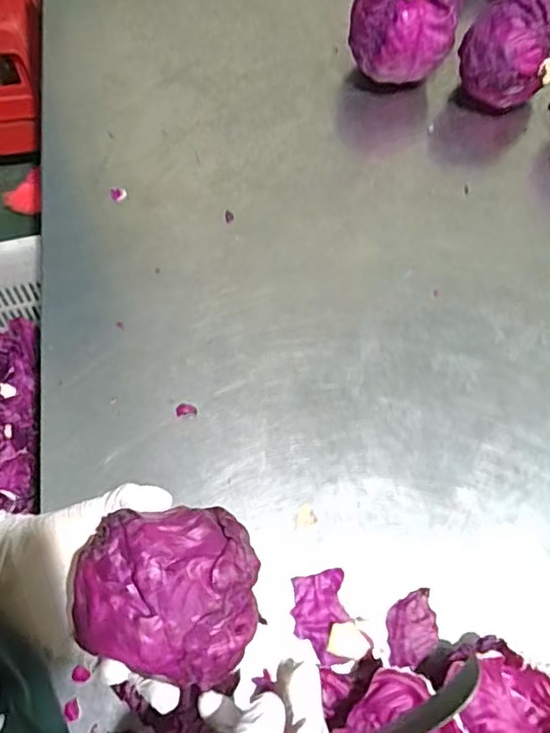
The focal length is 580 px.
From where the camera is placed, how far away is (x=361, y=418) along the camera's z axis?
1.893 feet

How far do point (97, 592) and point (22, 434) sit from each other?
67.9 cm

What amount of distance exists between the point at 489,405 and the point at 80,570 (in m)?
0.433

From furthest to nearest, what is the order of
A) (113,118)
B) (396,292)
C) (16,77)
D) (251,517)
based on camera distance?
(16,77)
(113,118)
(396,292)
(251,517)

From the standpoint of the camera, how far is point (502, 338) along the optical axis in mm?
627

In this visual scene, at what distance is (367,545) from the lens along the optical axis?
516mm

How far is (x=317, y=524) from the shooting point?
0.520m

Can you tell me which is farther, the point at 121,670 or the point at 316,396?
the point at 316,396

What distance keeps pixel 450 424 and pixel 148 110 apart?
532 millimetres

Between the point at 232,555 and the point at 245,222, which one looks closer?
the point at 232,555

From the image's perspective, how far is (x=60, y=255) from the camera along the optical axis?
654 millimetres

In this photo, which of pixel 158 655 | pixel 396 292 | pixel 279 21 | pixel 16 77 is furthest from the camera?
pixel 16 77

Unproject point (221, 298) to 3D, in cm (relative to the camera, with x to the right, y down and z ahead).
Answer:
(-5.9, -6.9, 62.7)

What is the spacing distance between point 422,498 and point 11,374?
71.9cm

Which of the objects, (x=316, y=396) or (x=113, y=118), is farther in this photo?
(x=113, y=118)

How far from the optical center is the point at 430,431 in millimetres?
573

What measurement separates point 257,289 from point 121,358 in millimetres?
162

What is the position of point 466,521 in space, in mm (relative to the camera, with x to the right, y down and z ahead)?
(171, 143, 534)

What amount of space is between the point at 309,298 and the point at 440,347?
14.4 centimetres

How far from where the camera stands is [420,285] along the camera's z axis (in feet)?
2.150

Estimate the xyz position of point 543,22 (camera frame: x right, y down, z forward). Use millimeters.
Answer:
(282, -361, 692)

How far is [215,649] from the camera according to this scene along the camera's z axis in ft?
0.964

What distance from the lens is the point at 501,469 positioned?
0.560 metres
